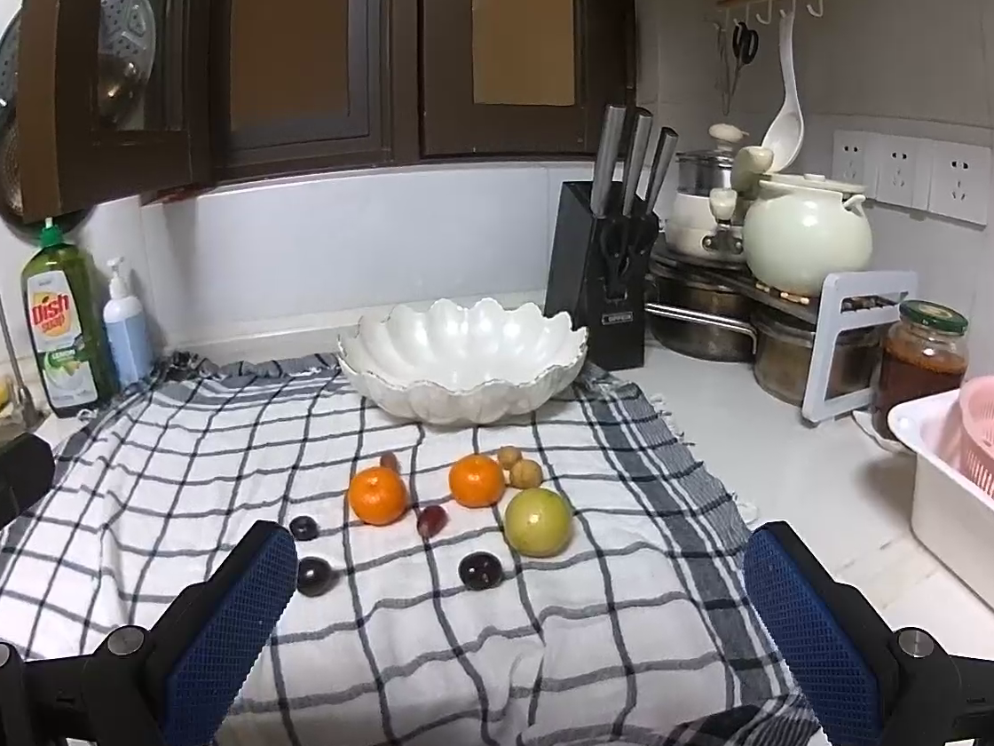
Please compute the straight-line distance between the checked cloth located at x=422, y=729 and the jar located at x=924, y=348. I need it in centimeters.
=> Close to 56 cm.
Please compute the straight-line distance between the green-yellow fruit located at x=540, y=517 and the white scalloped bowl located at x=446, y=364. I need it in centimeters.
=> Close to 37 cm.
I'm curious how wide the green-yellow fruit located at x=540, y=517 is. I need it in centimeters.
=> I'd put it at 5 cm.
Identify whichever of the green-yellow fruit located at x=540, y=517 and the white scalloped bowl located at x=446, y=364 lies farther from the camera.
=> The more distant is the white scalloped bowl.
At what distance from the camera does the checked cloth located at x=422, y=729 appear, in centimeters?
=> Around 27 cm.
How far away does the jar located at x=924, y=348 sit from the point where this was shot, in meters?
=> Approximately 0.45 m.
